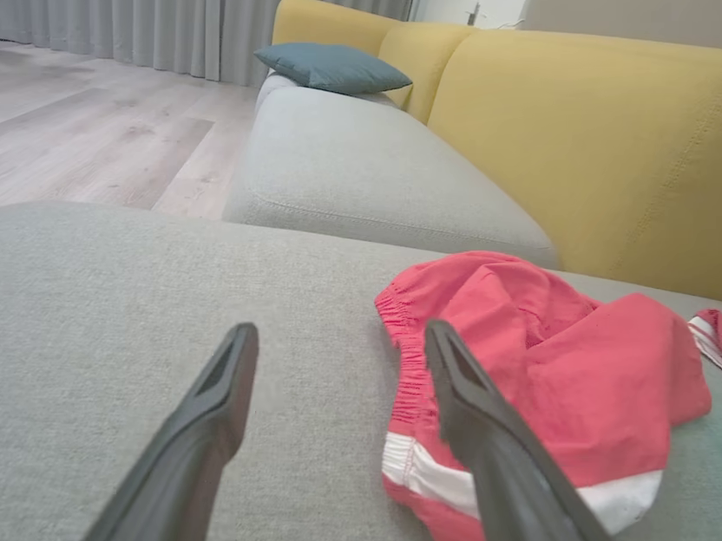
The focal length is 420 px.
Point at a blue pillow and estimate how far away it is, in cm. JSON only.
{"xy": [330, 67], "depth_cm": 155.4}
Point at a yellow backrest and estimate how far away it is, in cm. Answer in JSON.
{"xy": [607, 141], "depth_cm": 69.6}
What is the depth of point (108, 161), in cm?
147.2
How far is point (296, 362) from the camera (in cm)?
27.0
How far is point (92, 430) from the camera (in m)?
0.206
